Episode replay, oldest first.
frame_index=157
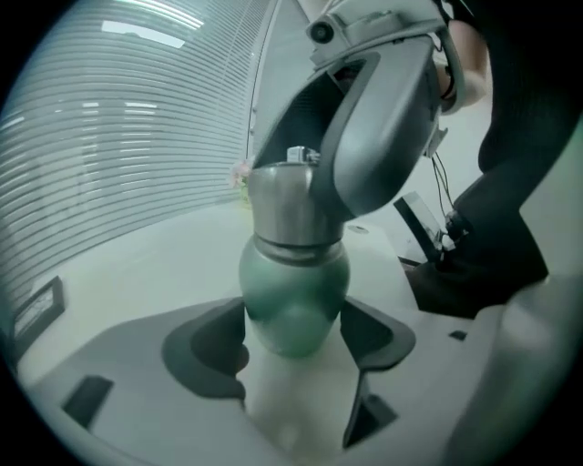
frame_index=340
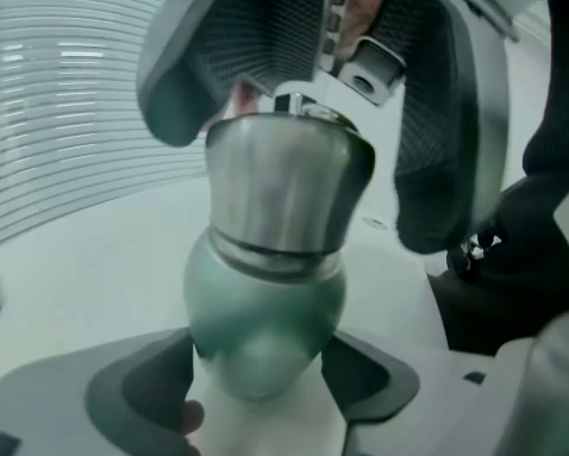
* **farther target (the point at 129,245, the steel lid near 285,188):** point at 129,245
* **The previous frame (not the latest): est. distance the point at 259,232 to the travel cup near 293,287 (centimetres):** 2.7
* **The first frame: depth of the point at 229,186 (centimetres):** 52.2
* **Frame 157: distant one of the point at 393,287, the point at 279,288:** point at 393,287
